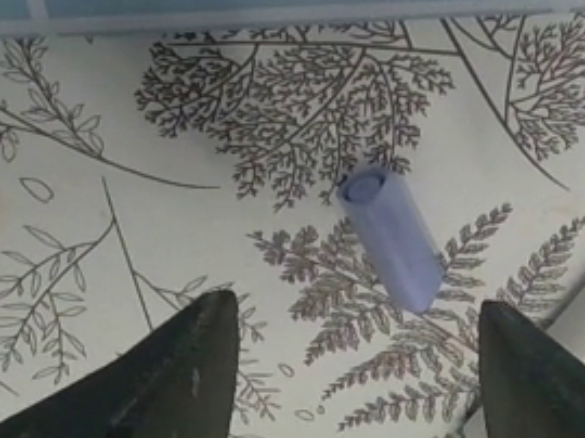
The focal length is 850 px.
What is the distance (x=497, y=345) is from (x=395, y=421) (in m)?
0.098

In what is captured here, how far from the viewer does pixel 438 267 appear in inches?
7.01

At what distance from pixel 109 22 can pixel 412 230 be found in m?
0.070

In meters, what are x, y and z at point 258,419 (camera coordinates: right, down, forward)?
(-0.008, 0.050, 0.214)

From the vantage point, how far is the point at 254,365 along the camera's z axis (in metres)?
0.202

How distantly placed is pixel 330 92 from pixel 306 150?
0.045 ft

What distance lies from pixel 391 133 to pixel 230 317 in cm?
4.8

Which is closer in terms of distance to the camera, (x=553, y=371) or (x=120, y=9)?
(x=553, y=371)

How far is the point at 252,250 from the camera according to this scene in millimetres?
182

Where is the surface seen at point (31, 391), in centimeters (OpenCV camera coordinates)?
(-6.2, 4.1, 20.7)

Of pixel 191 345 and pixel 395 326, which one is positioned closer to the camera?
pixel 191 345

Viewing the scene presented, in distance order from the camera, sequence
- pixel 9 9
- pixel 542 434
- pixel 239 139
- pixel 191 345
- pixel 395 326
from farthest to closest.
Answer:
pixel 395 326
pixel 239 139
pixel 9 9
pixel 191 345
pixel 542 434

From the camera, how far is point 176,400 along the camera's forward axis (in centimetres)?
10.4

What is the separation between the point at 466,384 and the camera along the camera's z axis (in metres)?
0.207

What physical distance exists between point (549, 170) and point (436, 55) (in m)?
0.036

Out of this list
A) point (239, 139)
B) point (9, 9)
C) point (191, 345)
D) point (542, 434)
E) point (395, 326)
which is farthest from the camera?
point (395, 326)

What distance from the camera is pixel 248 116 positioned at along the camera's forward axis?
0.533 feet

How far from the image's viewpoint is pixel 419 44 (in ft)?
0.504

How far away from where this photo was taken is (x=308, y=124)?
0.164 m

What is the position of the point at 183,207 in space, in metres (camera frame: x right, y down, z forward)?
(-0.022, -0.002, 0.175)

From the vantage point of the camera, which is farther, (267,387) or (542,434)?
(267,387)

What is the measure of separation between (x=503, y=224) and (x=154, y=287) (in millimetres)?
76

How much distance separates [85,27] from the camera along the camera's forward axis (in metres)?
0.137
